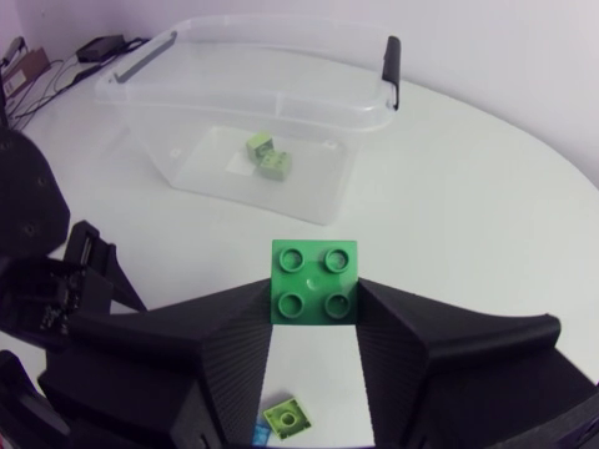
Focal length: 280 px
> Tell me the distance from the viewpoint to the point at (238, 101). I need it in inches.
6.9 inches
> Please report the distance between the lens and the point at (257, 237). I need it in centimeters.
31.6 centimeters
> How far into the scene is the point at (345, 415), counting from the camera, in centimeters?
21.4 centimeters
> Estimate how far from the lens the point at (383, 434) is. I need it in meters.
0.062 meters
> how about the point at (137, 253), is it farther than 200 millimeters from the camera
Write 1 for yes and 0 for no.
1
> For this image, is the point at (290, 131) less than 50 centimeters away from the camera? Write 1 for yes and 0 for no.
1
